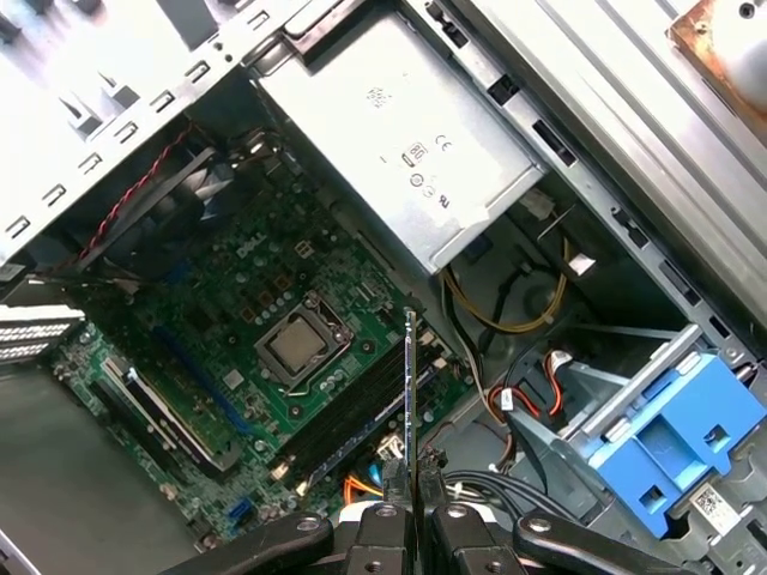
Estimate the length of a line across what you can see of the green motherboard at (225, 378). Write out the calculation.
Actual size ≈ 24.4 cm
Endpoints: (134, 457), (369, 255)
Apparent size = √((369 - 134)² + (457 - 255)²) = 310 px
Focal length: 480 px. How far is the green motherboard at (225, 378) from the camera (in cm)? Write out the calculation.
Depth = focal length × actual size / apparent size = 480 × 24.4 / 310 = 37.8 cm
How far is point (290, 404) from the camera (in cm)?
37.4
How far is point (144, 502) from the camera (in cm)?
34.9
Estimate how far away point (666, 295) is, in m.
0.23
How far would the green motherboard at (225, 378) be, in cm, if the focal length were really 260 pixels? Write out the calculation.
Depth = focal length × actual size / apparent size = 260 × 24.4 / 310 = 20.5 cm
